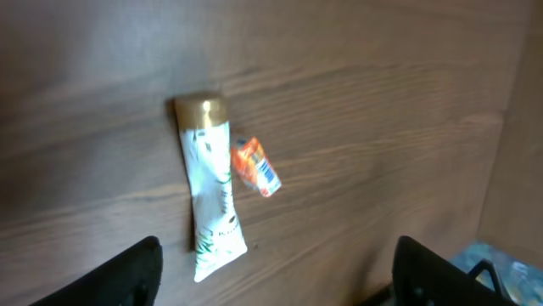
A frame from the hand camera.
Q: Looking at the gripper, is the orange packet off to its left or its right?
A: left
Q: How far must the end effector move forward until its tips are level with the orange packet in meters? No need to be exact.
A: 0.19 meters
